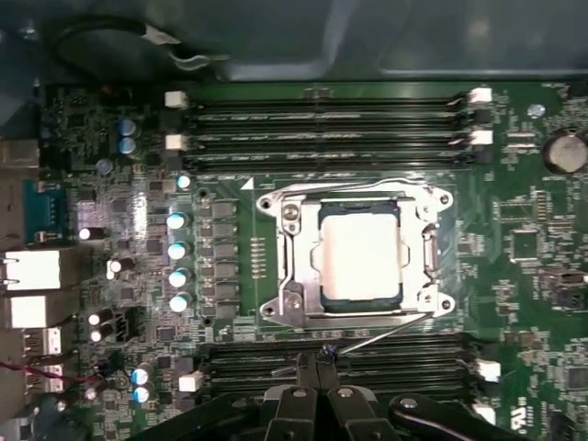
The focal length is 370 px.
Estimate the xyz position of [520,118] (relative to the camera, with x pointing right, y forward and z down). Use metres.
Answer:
(0.124, 0.197, -0.058)

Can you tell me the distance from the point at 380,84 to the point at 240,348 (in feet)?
0.514

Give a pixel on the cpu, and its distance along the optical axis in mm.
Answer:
[360,254], 186 mm

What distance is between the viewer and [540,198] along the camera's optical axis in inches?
7.79

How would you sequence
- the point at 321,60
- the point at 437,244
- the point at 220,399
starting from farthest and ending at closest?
the point at 437,244, the point at 321,60, the point at 220,399

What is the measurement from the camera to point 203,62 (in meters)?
0.168

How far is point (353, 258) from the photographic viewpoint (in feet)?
0.608

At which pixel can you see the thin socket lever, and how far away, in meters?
[387, 333], 0.193 meters

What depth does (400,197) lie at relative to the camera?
0.622 ft

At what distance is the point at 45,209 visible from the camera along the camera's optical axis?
17.7 centimetres

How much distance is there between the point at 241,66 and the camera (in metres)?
0.181

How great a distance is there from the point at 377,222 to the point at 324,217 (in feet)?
0.088

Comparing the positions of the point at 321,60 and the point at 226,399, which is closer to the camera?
the point at 226,399

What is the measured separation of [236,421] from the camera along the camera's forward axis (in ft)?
0.324

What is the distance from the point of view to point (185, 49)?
0.530ft

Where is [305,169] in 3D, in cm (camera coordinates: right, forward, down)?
(0.7, 19.0, -2.9)

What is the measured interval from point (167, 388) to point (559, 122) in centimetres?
25.6

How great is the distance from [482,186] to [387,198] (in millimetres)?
55
